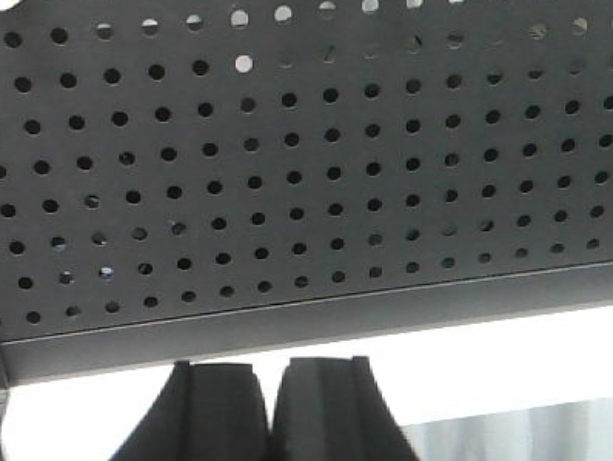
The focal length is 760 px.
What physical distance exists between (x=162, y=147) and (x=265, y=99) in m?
0.042

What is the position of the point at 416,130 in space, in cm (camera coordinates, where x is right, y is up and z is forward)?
(4.3, 3.9, 29.9)

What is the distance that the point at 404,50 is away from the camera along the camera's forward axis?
0.282 meters

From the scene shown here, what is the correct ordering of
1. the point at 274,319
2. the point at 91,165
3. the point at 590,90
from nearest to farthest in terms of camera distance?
the point at 91,165 < the point at 590,90 < the point at 274,319

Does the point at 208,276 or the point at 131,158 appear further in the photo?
the point at 208,276

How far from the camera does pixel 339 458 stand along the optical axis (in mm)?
86

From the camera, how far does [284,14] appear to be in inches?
10.71

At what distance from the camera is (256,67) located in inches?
10.84

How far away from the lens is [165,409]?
95 mm

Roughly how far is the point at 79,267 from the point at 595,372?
0.217 meters

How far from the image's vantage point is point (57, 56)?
0.853 ft

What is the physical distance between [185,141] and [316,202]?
5.8 cm

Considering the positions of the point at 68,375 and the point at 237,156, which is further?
the point at 68,375

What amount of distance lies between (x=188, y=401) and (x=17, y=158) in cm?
20.4

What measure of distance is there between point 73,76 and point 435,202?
149 mm

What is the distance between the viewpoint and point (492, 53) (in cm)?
28.8

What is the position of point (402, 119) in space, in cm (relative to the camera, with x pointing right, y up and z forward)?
(3.7, 4.3, 29.4)

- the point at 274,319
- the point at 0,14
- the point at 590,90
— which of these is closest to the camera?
the point at 0,14

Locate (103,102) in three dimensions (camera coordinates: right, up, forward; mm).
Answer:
(-73, 46, 270)

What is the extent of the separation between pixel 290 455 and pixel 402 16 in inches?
8.63

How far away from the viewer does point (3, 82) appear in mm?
261

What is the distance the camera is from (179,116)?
277 millimetres
